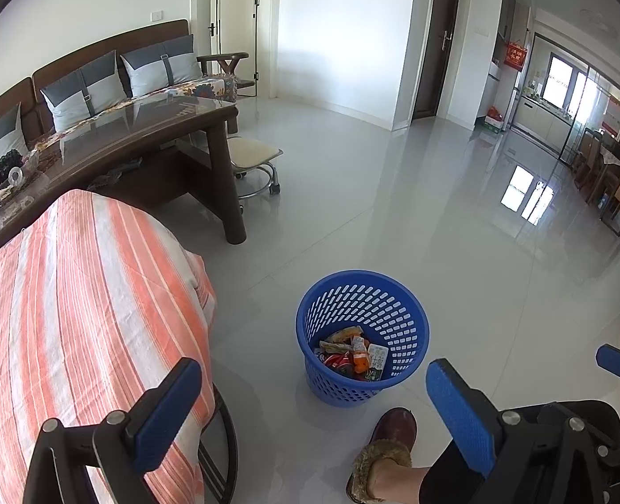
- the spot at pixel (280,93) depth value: 257 centimetres.
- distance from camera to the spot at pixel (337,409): 57 centimetres.
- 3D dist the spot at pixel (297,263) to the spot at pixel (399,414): 56 centimetres.
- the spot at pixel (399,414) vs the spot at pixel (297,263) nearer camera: The spot at pixel (399,414).
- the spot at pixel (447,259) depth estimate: 97 centimetres.
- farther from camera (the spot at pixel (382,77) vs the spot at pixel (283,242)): The spot at pixel (382,77).
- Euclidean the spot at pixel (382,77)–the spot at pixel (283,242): 171 centimetres.
